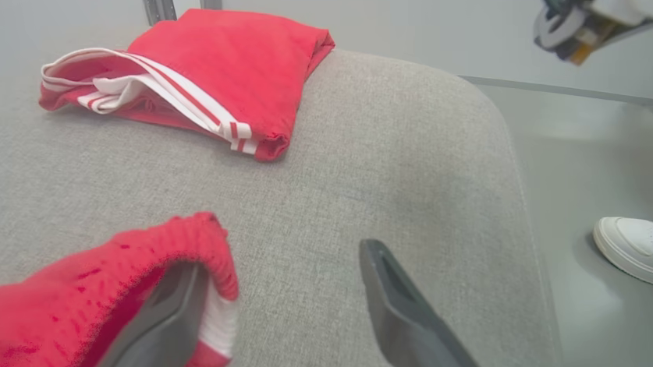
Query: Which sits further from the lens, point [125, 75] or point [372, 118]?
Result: point [372, 118]
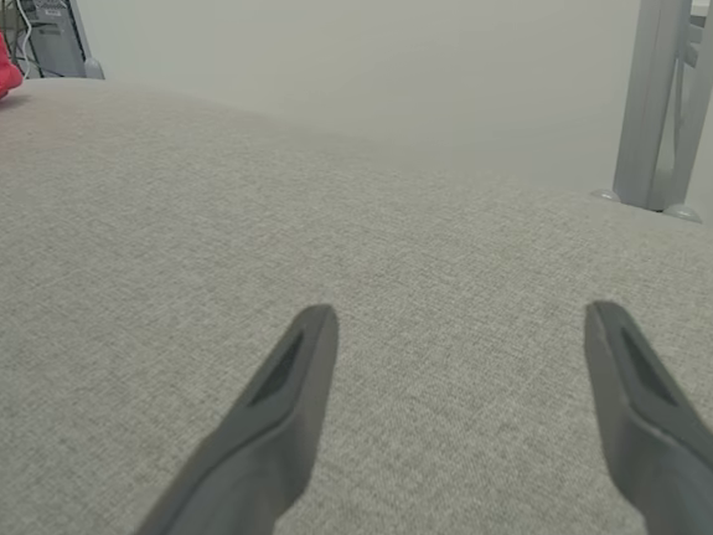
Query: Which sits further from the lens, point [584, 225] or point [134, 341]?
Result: point [584, 225]
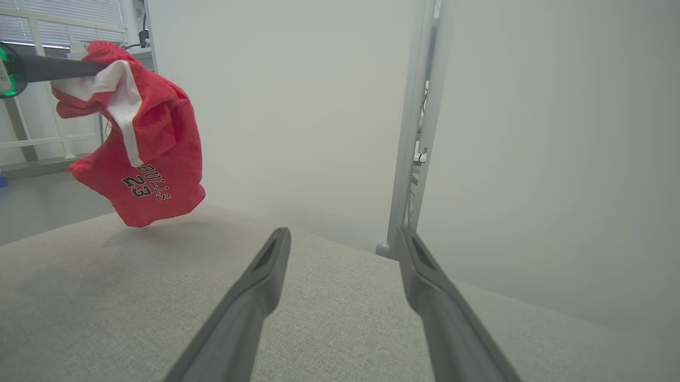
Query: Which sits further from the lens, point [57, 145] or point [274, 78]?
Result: point [57, 145]
